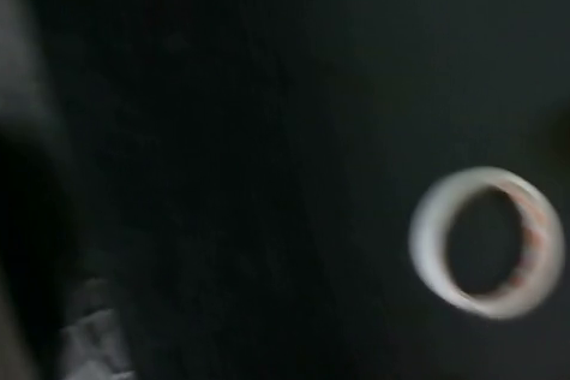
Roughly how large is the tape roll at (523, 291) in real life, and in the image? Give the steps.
Physical size ≈ 10.1 cm
Opposite edges: (453, 305), (522, 180)
Size in the image = √((522 - 453)² + (305 - 180)²) = 143 px
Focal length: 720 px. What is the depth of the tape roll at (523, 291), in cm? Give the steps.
Depth = focal length · physical size / size in the image = 720 · 10.1 / 143 = 50.9 cm
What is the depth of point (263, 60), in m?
0.464
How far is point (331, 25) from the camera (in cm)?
48.2
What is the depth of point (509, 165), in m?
0.515
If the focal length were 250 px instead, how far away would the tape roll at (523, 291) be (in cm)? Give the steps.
Depth = focal length · physical size / size in the image = 250 · 10.1 / 143 = 17.7 cm
